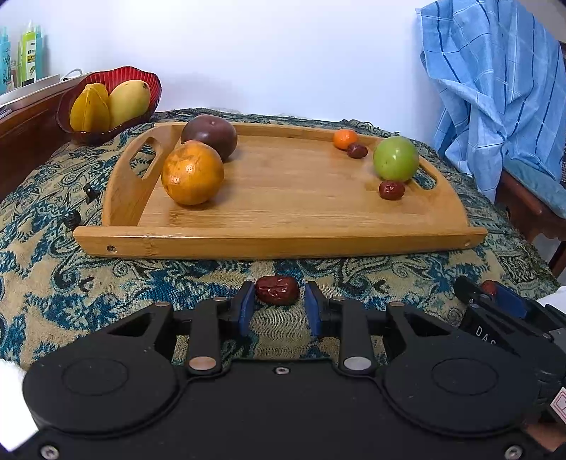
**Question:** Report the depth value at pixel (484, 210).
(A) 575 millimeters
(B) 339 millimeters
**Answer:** B

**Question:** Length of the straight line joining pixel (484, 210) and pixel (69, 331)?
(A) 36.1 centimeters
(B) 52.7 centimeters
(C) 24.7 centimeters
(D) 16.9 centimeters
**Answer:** B

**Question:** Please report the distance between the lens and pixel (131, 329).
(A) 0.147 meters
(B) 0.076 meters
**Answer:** B

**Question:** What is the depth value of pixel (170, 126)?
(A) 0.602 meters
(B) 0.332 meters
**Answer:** B

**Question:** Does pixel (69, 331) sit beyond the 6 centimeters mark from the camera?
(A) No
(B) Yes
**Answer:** B

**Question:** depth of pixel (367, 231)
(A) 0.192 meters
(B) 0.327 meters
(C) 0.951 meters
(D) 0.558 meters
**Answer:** A

